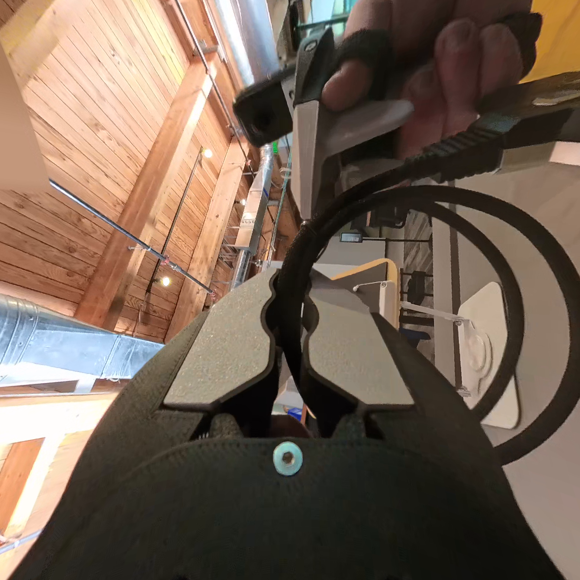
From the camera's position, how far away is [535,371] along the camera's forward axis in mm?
309

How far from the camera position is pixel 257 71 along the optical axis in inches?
155.53

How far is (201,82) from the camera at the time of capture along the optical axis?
3230 mm

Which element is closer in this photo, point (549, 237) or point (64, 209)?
point (549, 237)

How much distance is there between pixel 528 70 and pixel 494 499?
0.674 ft

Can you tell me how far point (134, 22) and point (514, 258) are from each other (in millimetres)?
4104

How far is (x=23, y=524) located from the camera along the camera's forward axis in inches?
71.50

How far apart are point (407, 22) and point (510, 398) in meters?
0.445

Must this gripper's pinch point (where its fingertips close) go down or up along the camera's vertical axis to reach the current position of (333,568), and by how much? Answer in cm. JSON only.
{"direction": "down", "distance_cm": 5.3}

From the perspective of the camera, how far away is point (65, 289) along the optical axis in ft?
7.268

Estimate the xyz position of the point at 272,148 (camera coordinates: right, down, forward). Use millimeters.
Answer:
(-329, -2633, 4537)

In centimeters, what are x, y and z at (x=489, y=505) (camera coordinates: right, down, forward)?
(3.7, 4.1, 4.6)

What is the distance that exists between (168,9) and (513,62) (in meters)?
4.710

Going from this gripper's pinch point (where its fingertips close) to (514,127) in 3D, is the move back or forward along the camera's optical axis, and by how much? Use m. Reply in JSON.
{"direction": "back", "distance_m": 0.059}

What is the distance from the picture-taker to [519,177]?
374mm

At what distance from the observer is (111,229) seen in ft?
8.437

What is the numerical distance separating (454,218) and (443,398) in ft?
0.324

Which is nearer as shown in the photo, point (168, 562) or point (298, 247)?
point (168, 562)

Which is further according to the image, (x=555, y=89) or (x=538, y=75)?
(x=538, y=75)

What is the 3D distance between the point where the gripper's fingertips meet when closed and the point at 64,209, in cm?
291.6

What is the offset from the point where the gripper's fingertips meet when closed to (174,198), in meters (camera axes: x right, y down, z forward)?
(-1.601, -1.259, 3.238)

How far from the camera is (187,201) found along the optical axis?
11.901 ft

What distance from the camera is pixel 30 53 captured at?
156.3 centimetres

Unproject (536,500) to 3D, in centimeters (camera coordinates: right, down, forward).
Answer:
(29.3, 24.9, 28.9)

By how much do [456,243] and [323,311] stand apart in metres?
0.653

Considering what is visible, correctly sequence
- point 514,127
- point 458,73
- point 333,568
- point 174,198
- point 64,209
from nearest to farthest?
point 333,568 → point 514,127 → point 458,73 → point 64,209 → point 174,198

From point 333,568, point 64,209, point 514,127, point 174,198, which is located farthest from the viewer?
point 174,198
